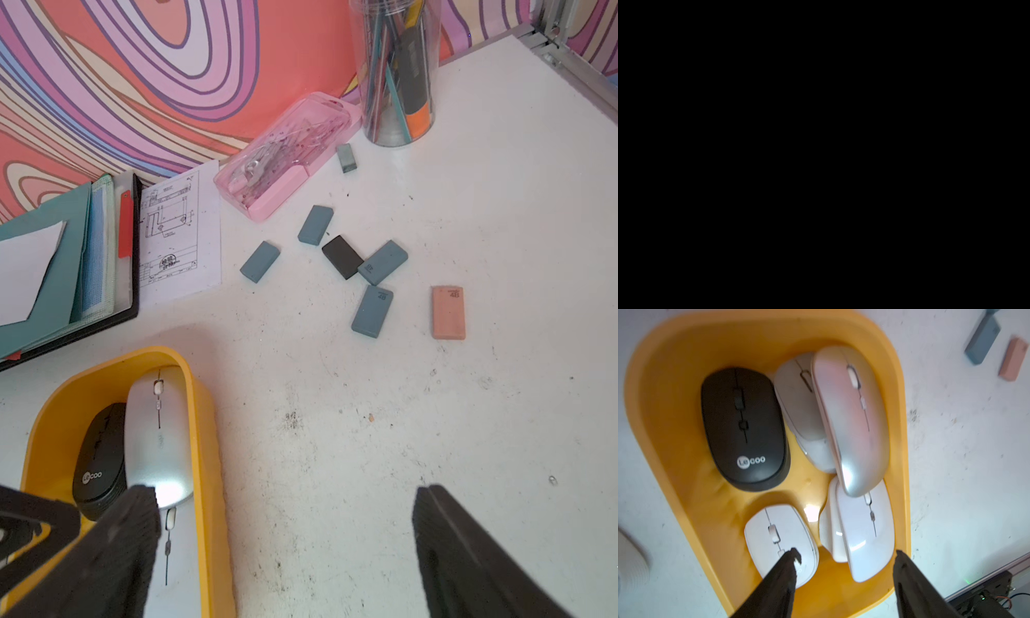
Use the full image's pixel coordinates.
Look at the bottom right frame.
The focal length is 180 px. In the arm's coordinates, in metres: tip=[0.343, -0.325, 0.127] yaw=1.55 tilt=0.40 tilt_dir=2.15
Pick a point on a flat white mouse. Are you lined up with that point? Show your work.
Flat white mouse: at (864, 537)
Where the gripper would land: (811, 487)
Gap right in the picture: about 0.040 m
Gap up in the picture: about -0.031 m
Picture right, in the arm's axes = (cos(yaw), sin(yaw)) = (cos(1.55), sin(1.55)) = (0.021, 1.000)
Picture up, in the arm's axes = (-sin(yaw), cos(yaw)) = (-1.000, 0.021)
Move = gap right * picture right + gap up * picture up = 0.040 * (0.021, 1.000) + (-0.031) * (-1.000, 0.021) = (0.032, 0.039) m
Goal = tip + move = (0.343, -0.325) + (0.032, 0.039) = (0.375, -0.286) m
Length of the move = sqrt(0.032^2 + 0.039^2) = 0.050 m
Lined up (within 0.02 m)? 0.050 >= 0.02, so no
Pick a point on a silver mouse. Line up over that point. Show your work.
Silver mouse: at (853, 418)
Where the gripper would land: (811, 487)
Gap right in the picture: about 0.024 m
Gap up in the picture: about 0.072 m
Picture right, in the arm's axes = (cos(yaw), sin(yaw)) = (cos(1.55), sin(1.55)) = (0.021, 1.000)
Picture up, in the arm's axes = (-sin(yaw), cos(yaw)) = (-1.000, 0.021)
Move = gap right * picture right + gap up * picture up = 0.024 * (0.021, 1.000) + 0.072 * (-1.000, 0.021) = (-0.071, 0.026) m
Goal = tip + move = (0.343, -0.325) + (-0.071, 0.026) = (0.272, -0.299) m
Length of the move = sqrt((-0.071)^2 + 0.026^2) = 0.076 m
Lined up before moving (within 0.02 m)? 0.076 >= 0.02, so no
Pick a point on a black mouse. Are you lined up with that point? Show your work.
Black mouse: at (745, 428)
Where the gripper would land: (811, 487)
Gap right in the picture: about -0.054 m
Gap up in the picture: about 0.064 m
Picture right, in the arm's axes = (cos(yaw), sin(yaw)) = (cos(1.55), sin(1.55)) = (0.021, 1.000)
Picture up, in the arm's axes = (-sin(yaw), cos(yaw)) = (-1.000, 0.021)
Move = gap right * picture right + gap up * picture up = -0.054 * (0.021, 1.000) + 0.064 * (-1.000, 0.021) = (-0.065, -0.053) m
Goal = tip + move = (0.343, -0.325) + (-0.065, -0.053) = (0.278, -0.378) m
Length of the move = sqrt((-0.065)^2 + (-0.053)^2) = 0.084 m
Lined up (within 0.02 m)? 0.084 >= 0.02, so no
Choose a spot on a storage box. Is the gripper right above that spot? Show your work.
Storage box: at (644, 390)
Where the gripper would land: (811, 487)
Gap right in the picture: about -0.094 m
Gap up in the picture: about 0.085 m
Picture right, in the arm's axes = (cos(yaw), sin(yaw)) = (cos(1.55), sin(1.55)) = (0.021, 1.000)
Picture up, in the arm's axes = (-sin(yaw), cos(yaw)) = (-1.000, 0.021)
Move = gap right * picture right + gap up * picture up = -0.094 * (0.021, 1.000) + 0.085 * (-1.000, 0.021) = (-0.087, -0.092) m
Goal = tip + move = (0.343, -0.325) + (-0.087, -0.092) = (0.256, -0.417) m
Length of the move = sqrt((-0.087)^2 + (-0.092)^2) = 0.127 m
Lined up (within 0.02 m)? 0.127 >= 0.02, so no
